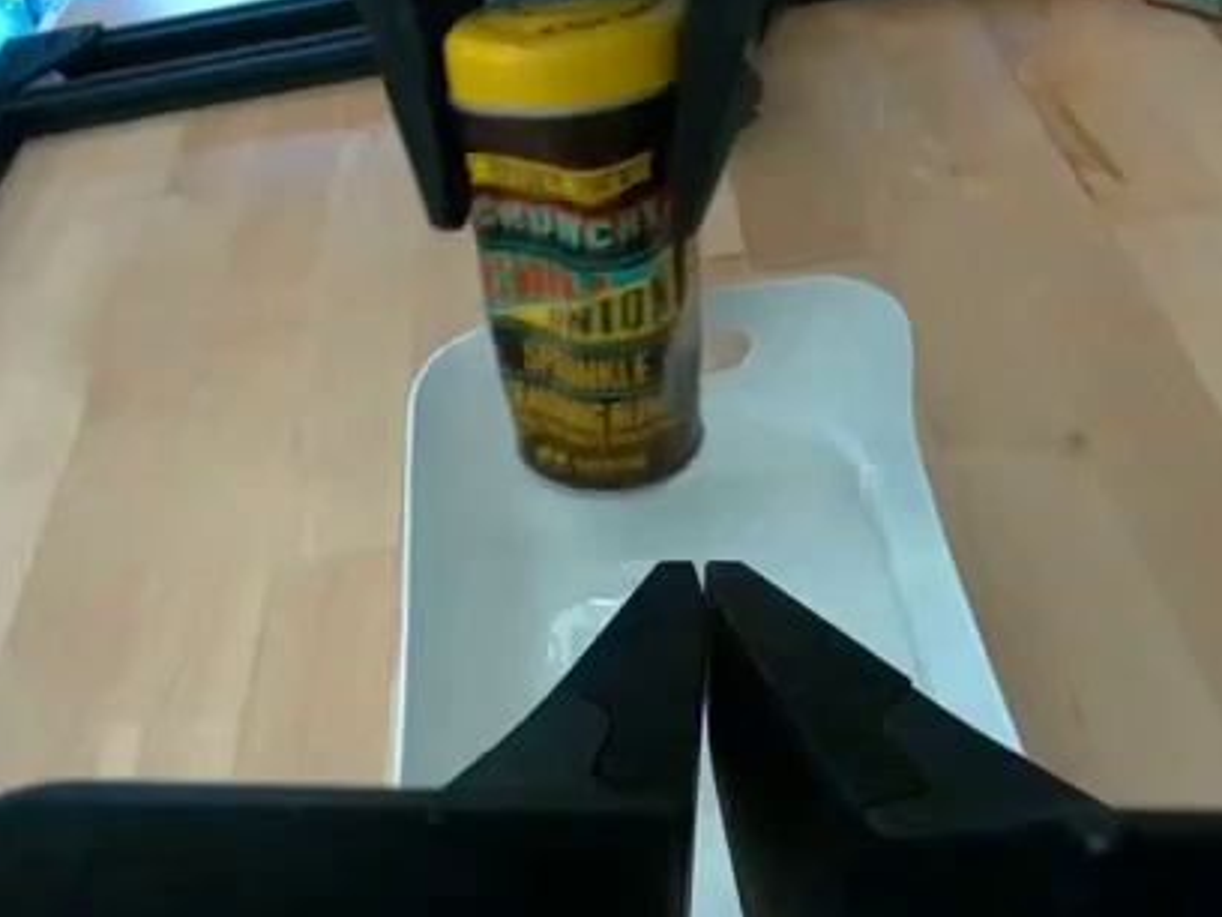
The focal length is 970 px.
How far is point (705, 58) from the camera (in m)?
0.172
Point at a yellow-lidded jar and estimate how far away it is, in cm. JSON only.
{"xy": [561, 58], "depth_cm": 16.8}
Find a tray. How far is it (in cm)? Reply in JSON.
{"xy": [801, 498], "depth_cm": 32.0}
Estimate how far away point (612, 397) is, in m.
0.213
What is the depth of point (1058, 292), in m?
0.365
